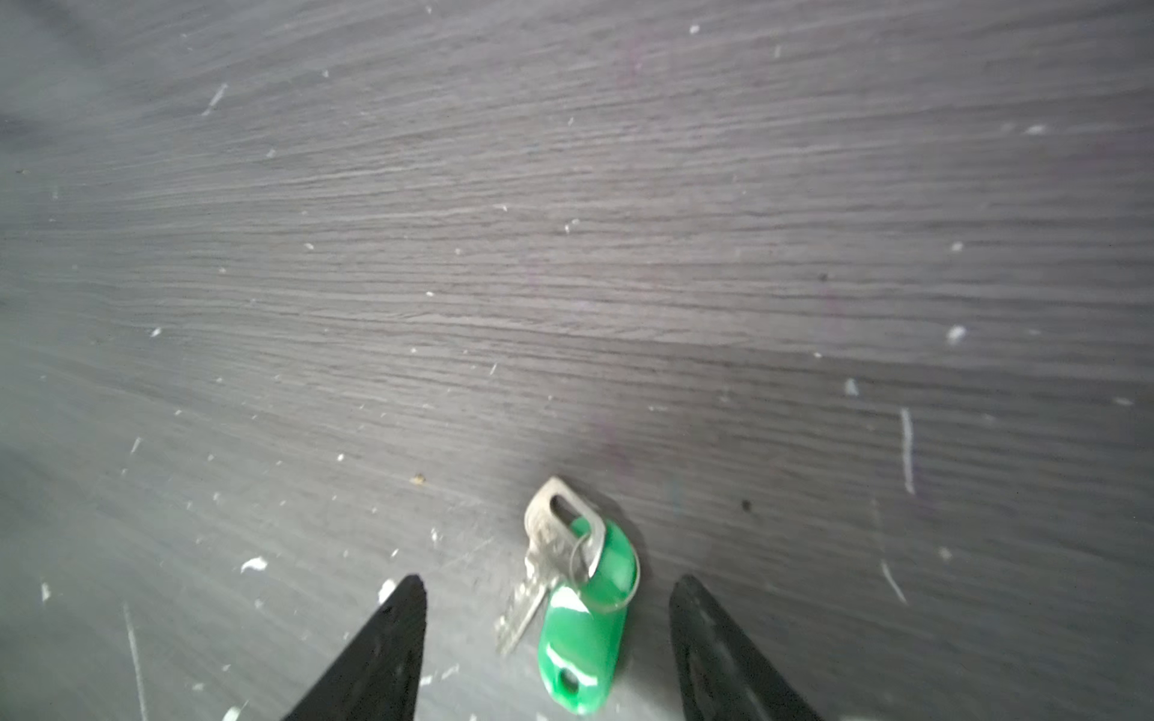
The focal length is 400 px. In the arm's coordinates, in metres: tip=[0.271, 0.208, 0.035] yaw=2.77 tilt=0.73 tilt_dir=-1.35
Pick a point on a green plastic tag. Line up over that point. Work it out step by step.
Green plastic tag: pixel (583, 626)
Going straight down, the gripper lands at: (577, 566)
Gap right in the picture: about 0.002 m
Gap up in the picture: about -0.013 m
Picture right, in the arm's axes = (cos(yaw), sin(yaw)) = (cos(2.77), sin(2.77)) = (-0.932, 0.363)
Picture up, in the arm's axes = (-sin(yaw), cos(yaw)) = (-0.363, -0.932)
Move = gap right * picture right + gap up * picture up = 0.002 * (-0.932, 0.363) + (-0.013) * (-0.363, -0.932) = (0.003, 0.013) m
Target = tip + move = (0.271, 0.208) + (0.003, 0.013) = (0.274, 0.221) m
Distance to move = sqrt(0.003^2 + 0.013^2) = 0.013 m
Lined up before moving (within 0.02 m)? 0.013 < 0.02, so yes
